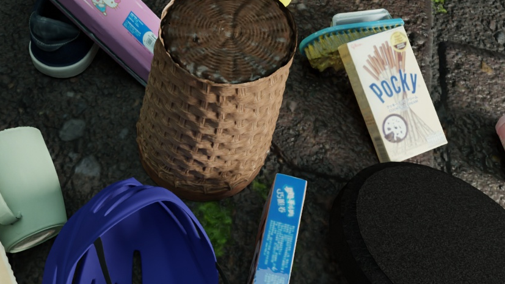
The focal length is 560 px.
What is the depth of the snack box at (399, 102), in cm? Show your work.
Edge pixels: (370, 35), (416, 156)
Real size ≈ 15.2 cm
Size in pixels = √((416 − 370)² + (156 − 35)²) = 129 px
Depth = focal length × real size ÷ size in pixels = 560 × 15.2 ÷ 129 = 66.0 cm
